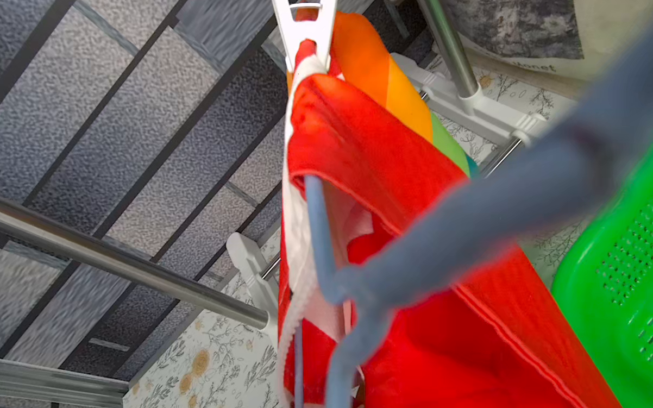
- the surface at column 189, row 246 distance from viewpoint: 61.0 centimetres
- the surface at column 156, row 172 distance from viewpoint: 52.7 centimetres
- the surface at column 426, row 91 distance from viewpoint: 51.3 centimetres
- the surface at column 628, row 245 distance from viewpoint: 26.8 centimetres
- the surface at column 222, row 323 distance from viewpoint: 59.2 centimetres
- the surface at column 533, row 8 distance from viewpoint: 35.9 centimetres
